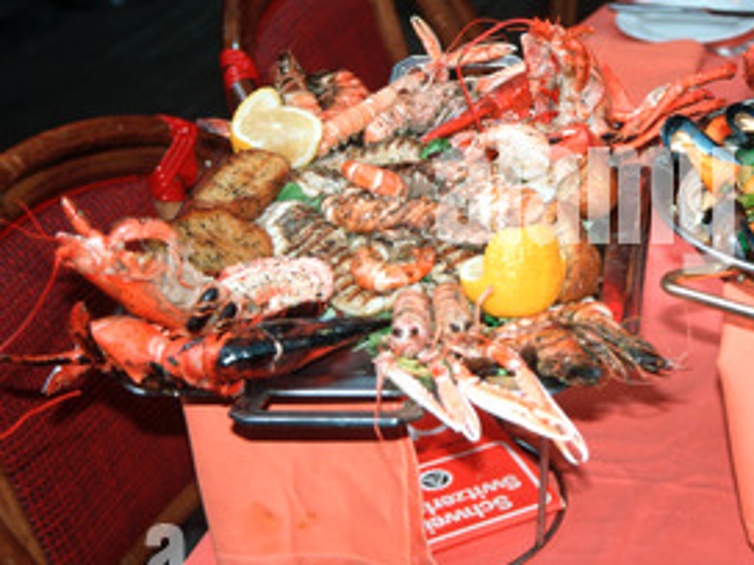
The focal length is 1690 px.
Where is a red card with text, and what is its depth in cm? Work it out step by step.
Pixel: (478, 483)
Edge pixels: (422, 480), (558, 491)
Size in pixels = sqrt((558 - 422)^2 + (491 - 480)^2) = 136 px
Physical size ≈ 11.8 cm
Distance from the camera = focal length * physical size / size in pixels = 1690 * 11.8 / 136 = 146.6 cm
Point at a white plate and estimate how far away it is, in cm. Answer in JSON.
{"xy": [691, 20], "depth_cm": 216.6}
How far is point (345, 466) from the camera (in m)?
1.316
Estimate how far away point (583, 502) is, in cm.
142.1
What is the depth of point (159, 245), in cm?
138.7
